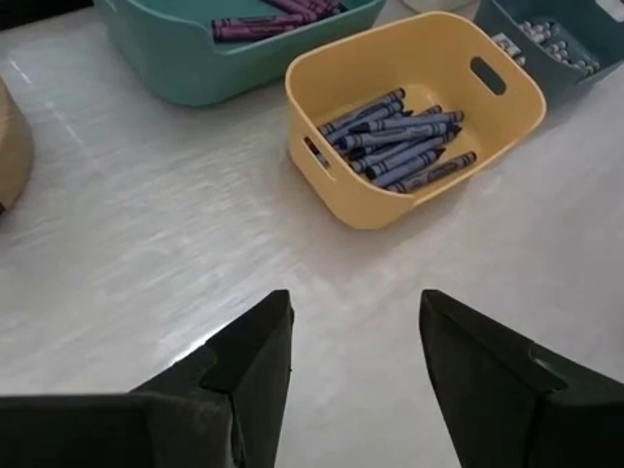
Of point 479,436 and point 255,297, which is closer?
point 479,436

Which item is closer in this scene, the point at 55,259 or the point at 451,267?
the point at 55,259

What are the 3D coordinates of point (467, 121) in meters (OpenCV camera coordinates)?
(0.116, -0.084, 0.315)

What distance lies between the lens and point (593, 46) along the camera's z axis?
1.286 ft

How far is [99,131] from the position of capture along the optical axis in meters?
0.26

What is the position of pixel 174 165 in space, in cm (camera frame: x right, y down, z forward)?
(-8.6, -4.3, 26.5)

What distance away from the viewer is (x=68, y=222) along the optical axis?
0.764ft

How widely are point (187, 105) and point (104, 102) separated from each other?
0.05m

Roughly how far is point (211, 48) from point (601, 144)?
1.088ft

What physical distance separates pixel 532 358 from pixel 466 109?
281 millimetres

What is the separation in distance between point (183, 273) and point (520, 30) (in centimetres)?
28.8

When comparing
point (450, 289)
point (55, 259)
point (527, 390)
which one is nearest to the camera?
point (527, 390)

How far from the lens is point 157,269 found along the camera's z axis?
0.23m

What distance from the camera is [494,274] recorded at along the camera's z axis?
278mm

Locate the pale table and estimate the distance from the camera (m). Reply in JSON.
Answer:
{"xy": [131, 247], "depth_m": 0.235}

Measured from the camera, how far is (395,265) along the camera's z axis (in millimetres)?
267

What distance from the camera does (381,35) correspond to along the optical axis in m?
0.27

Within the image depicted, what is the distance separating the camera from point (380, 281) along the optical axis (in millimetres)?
260

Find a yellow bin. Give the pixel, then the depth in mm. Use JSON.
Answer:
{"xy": [419, 176], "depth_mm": 289}

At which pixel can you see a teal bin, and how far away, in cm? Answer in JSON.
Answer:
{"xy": [196, 65], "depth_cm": 24.3}
